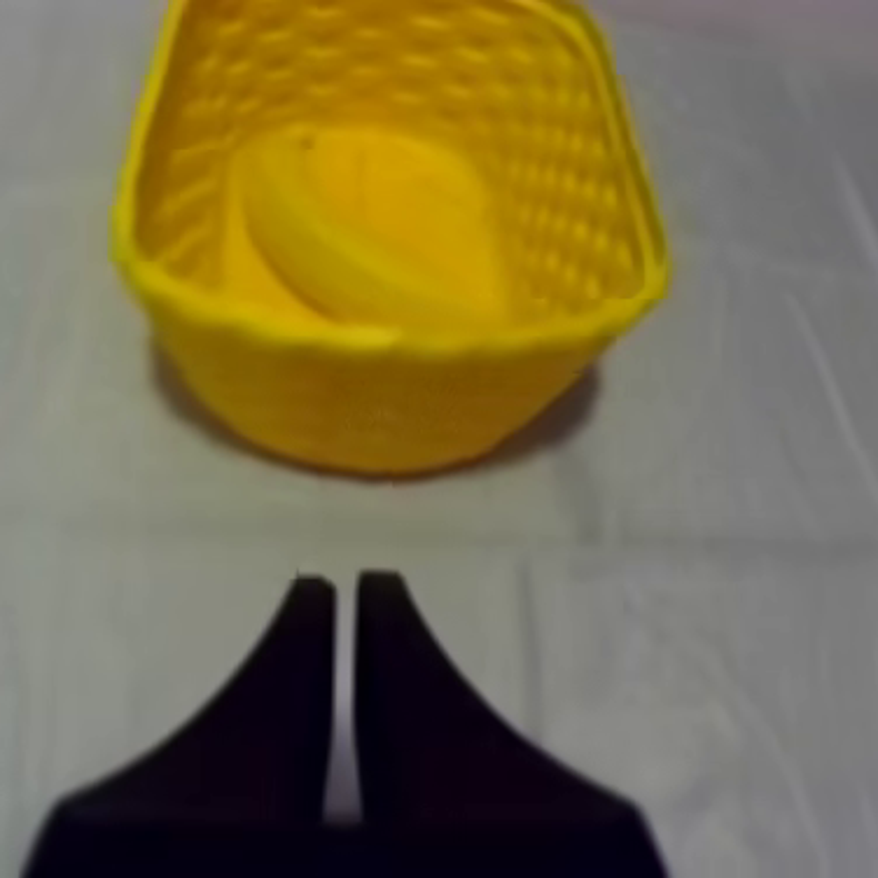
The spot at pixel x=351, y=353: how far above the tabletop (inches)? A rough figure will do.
4 inches
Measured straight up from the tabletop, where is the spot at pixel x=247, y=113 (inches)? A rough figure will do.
1 inch
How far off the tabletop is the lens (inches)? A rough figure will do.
12 inches
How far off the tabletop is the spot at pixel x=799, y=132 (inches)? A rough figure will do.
0 inches
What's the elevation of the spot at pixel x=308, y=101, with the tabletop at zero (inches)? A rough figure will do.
1 inch
